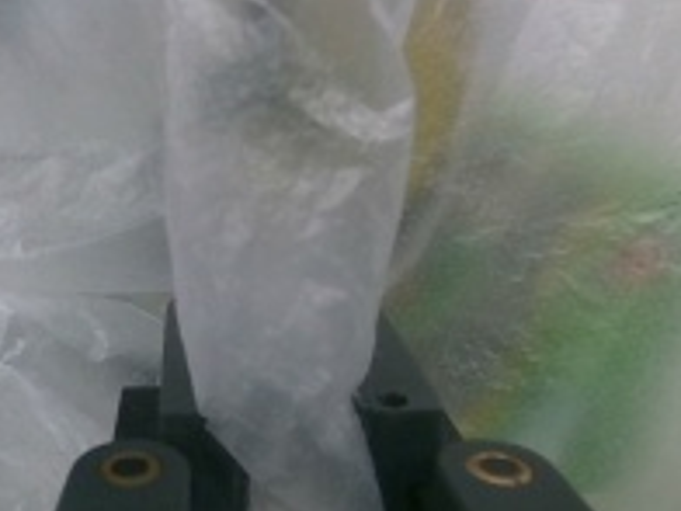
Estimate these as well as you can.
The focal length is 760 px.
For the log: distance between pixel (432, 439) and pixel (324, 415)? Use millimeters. 12 millimetres
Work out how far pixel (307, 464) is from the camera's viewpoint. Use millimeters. 85 millimetres
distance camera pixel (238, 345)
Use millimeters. 88 millimetres
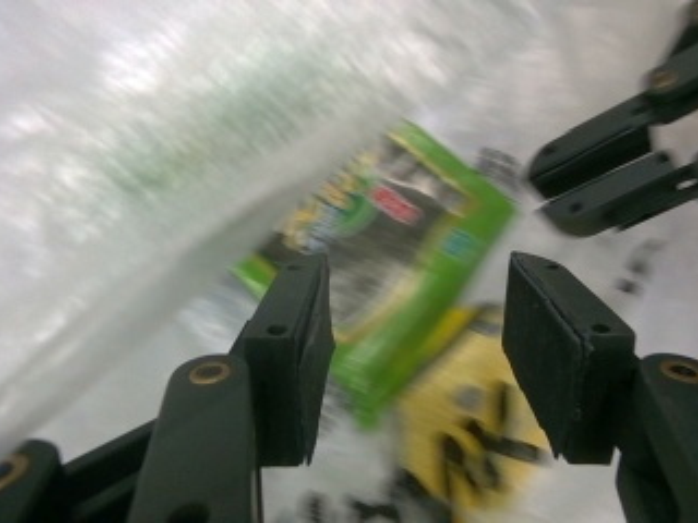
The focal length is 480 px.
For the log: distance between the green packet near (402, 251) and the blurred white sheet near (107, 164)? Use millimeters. 127 millimetres
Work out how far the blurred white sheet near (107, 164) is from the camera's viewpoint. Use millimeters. 201 millimetres
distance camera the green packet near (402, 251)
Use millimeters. 184 millimetres
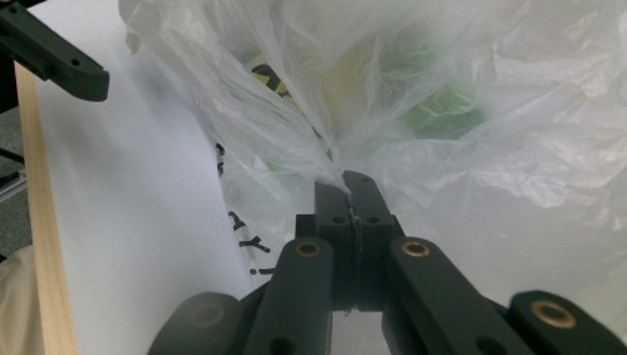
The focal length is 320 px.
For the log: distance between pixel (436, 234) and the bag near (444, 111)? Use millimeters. 78 millimetres
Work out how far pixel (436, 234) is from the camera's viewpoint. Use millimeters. 176 millimetres
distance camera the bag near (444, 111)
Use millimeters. 201 millimetres
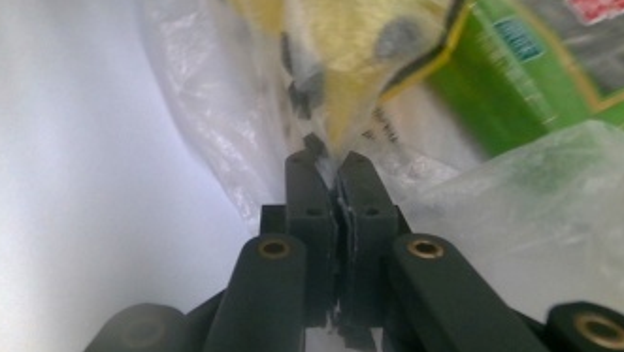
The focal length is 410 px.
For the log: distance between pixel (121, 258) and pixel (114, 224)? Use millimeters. 11 millimetres
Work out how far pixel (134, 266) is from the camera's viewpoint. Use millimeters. 112 millimetres
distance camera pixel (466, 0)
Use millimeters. 100 millimetres
